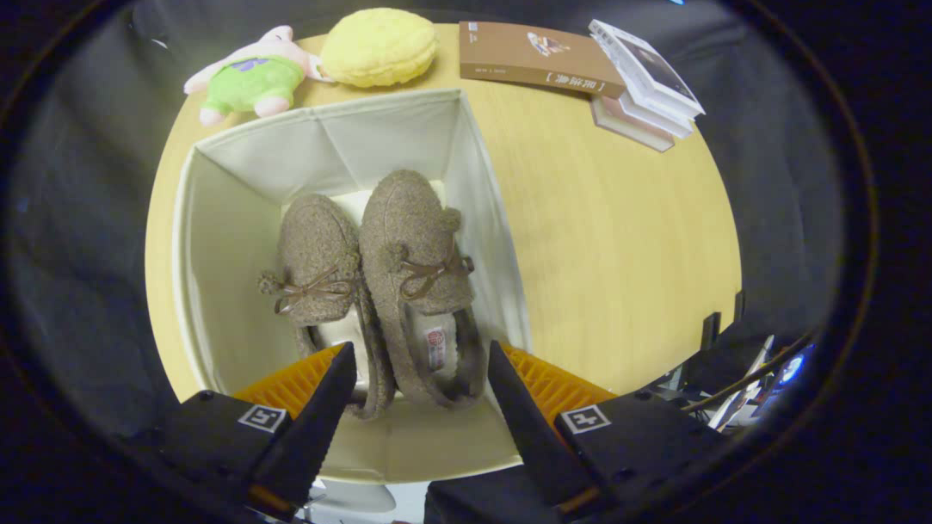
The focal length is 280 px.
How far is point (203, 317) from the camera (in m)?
0.121
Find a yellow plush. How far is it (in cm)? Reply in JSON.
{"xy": [382, 40], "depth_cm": 25.2}
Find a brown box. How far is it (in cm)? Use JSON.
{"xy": [513, 52], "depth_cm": 31.9}
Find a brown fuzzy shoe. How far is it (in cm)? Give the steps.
Position in the image: (416, 269)
Opposite edges: (374, 303), (468, 278)
Span in pixels = sqrt((468 - 374)^2 + (303 - 278)^2) = 97 px
True span: about 6.6 cm
Distance = focal length * true span / span in pixels = 280 * 6.6 / 97 = 19.1 cm
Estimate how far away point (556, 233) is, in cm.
32.7
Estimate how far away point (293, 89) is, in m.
0.291
